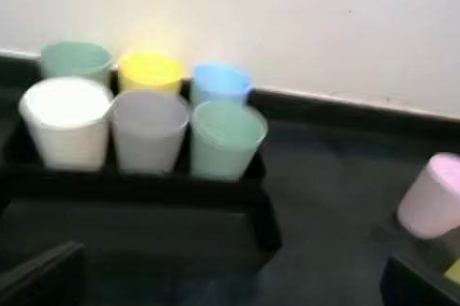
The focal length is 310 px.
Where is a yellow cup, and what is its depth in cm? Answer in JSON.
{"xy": [149, 71], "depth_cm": 36.1}
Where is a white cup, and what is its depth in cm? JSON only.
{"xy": [64, 104], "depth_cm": 27.6}
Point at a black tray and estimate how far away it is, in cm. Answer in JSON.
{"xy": [19, 155], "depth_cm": 30.3}
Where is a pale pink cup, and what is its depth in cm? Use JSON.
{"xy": [453, 191], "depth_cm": 32.4}
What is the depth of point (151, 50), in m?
0.39
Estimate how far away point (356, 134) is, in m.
0.52
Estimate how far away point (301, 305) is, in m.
0.28
